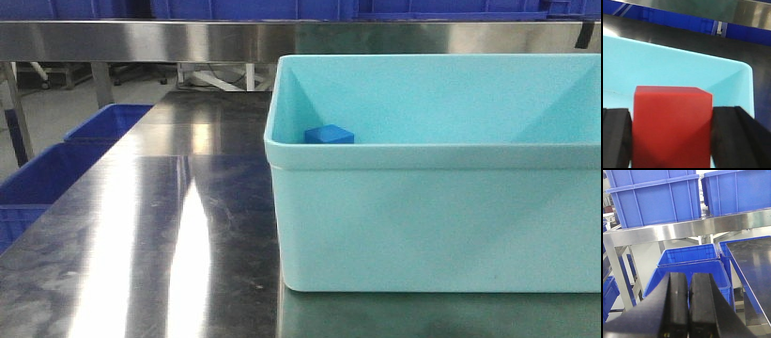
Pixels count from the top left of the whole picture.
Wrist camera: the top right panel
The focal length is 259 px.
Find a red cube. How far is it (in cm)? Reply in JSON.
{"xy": [672, 126], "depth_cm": 10.7}
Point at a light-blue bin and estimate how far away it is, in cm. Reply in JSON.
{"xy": [748, 74], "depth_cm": 32.7}
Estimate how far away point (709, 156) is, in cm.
11.0
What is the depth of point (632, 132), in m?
0.106
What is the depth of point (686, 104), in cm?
10.7
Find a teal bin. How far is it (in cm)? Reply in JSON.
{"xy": [649, 65], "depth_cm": 37.3}
